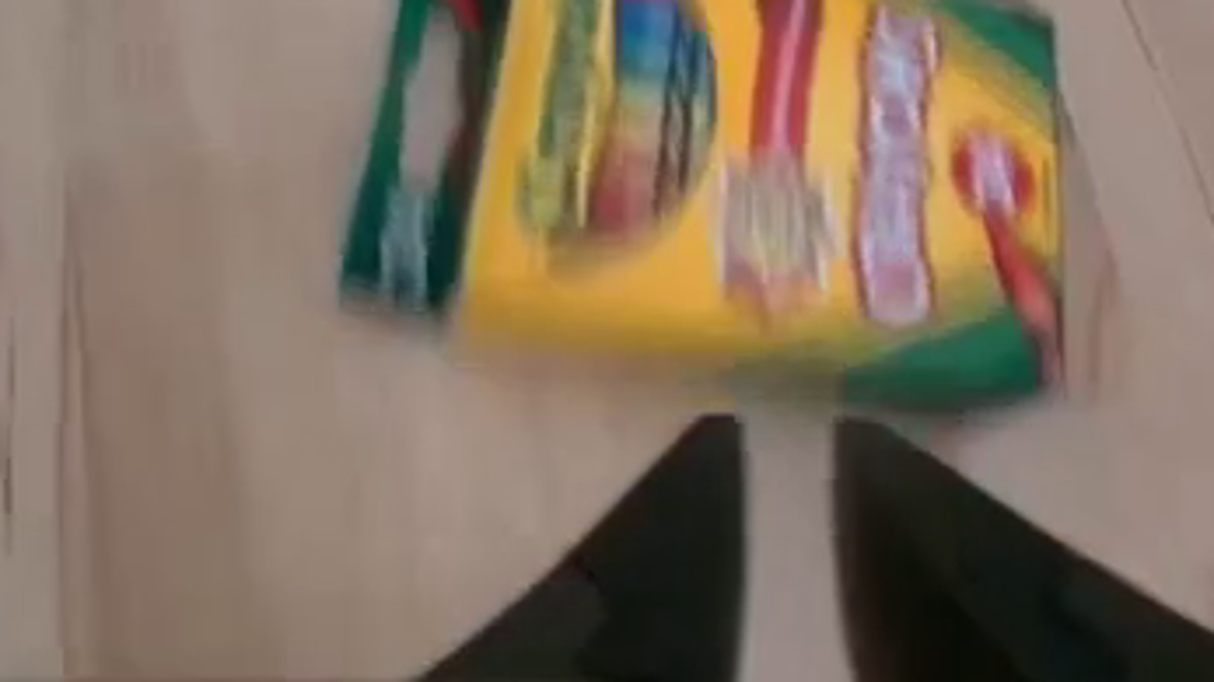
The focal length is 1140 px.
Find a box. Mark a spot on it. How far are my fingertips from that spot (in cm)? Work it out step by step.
Where the fingertips would meet: pixel (793, 477), depth ≈ 11.0 cm
Box: pixel (715, 148), depth ≈ 17.0 cm
Ahead = object depth - fingertip depth = 17.0 - 11.0 = 6.0 cm
Right of the fingertips ≈ -0.6 cm
Down from the fingertips ≈ -3.9 cm
Total distance = √(ahead² + right² + down²) = √(6.0² + (-0.6)² + (-3.9)²) = 7.2 cm
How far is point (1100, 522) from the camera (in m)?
0.20
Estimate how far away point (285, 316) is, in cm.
17.2
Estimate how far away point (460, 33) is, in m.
0.20
